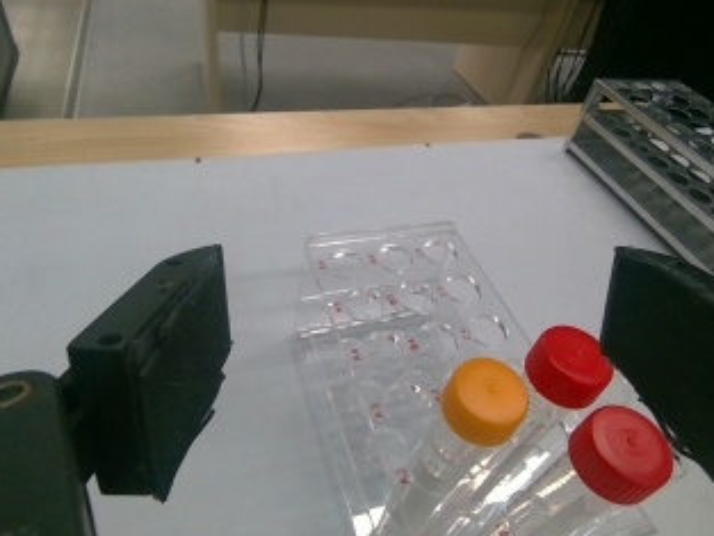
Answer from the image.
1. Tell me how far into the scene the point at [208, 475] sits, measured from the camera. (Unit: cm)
Roughly 21.8 cm.
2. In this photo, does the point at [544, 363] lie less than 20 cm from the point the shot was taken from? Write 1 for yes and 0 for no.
1
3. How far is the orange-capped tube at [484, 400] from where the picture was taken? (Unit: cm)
Roughly 12.4 cm from the viewpoint.
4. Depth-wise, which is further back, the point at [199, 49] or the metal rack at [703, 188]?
That would be the point at [199, 49].
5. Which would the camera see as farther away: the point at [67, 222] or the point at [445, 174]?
The point at [445, 174] sits farther back.
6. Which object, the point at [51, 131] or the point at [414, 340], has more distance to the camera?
I'd go with the point at [51, 131].
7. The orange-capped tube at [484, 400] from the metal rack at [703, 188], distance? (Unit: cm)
It's about 34.8 cm.
